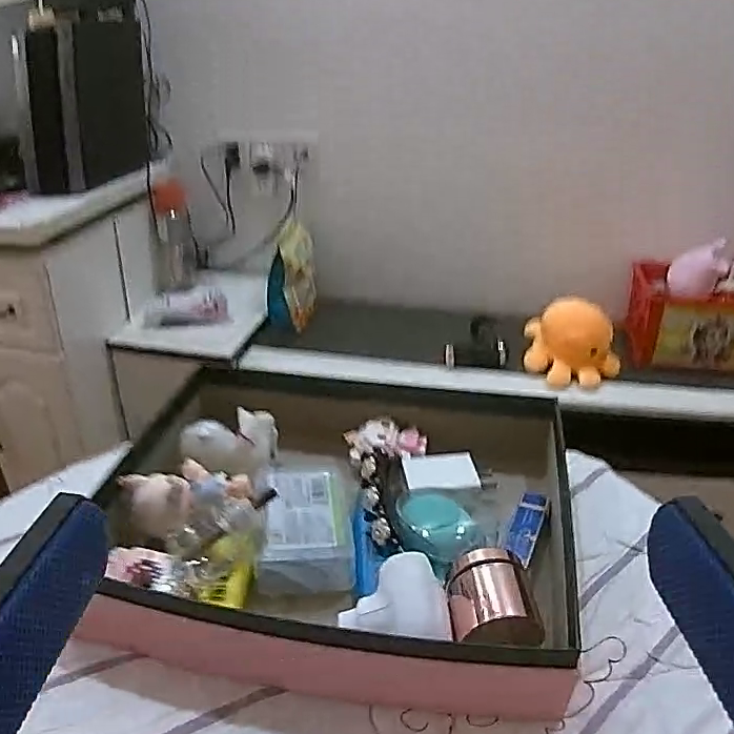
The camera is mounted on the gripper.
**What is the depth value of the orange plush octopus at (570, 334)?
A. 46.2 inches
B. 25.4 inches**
A

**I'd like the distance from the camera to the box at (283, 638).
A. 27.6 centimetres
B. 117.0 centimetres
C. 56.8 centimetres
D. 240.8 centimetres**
A

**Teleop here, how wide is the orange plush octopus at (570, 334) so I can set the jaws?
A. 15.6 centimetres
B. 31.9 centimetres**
A

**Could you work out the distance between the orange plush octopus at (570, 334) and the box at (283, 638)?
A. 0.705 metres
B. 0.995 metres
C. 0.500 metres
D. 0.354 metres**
B

